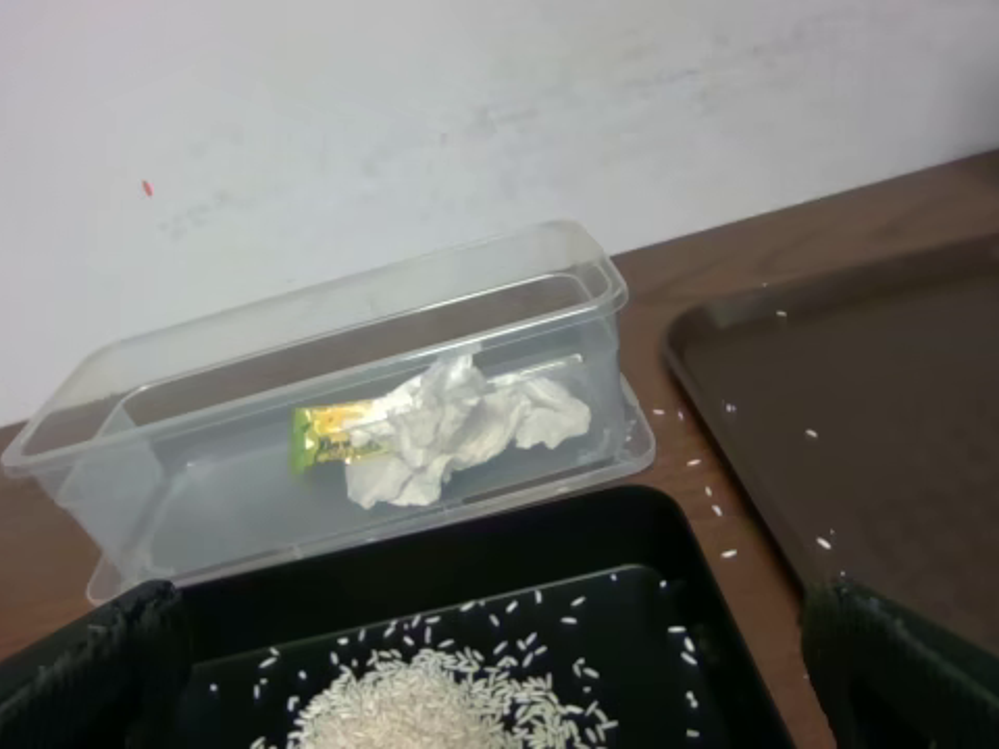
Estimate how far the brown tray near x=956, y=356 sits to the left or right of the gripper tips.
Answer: right: 26.2 cm
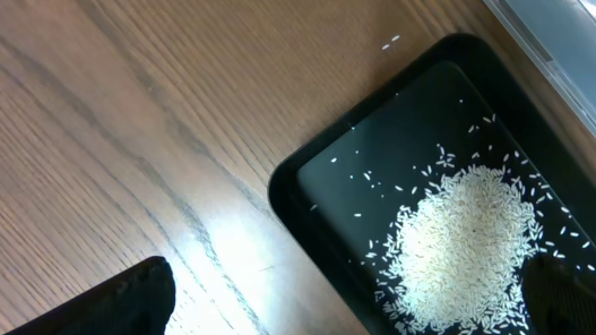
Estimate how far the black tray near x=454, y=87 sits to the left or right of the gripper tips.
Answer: right: 8.6 cm
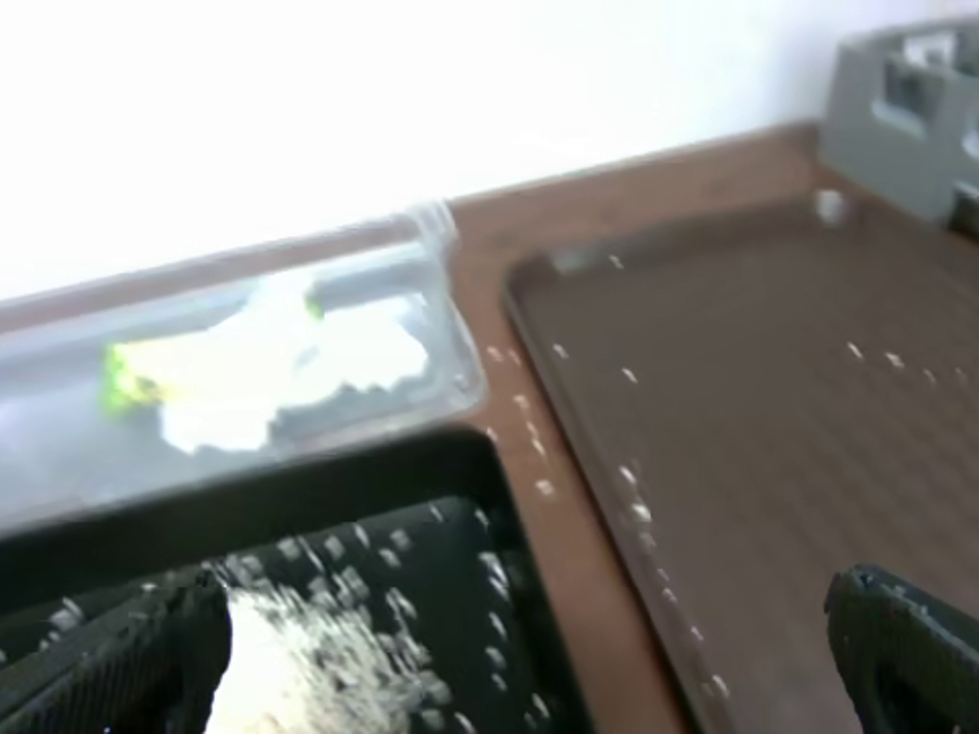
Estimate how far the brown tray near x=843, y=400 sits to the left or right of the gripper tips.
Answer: right: 16.6 cm
